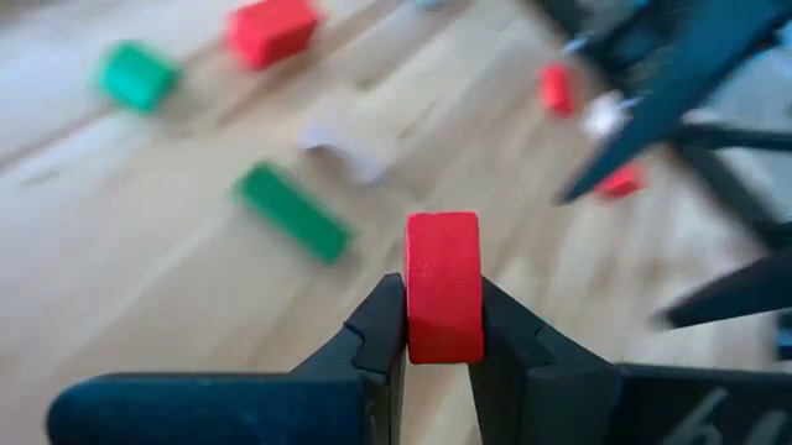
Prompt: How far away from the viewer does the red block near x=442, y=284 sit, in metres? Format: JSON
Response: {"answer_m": 0.084}

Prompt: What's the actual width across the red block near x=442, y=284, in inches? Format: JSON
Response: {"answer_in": 0.6}

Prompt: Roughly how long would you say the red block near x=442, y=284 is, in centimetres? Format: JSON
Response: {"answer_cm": 3.1}

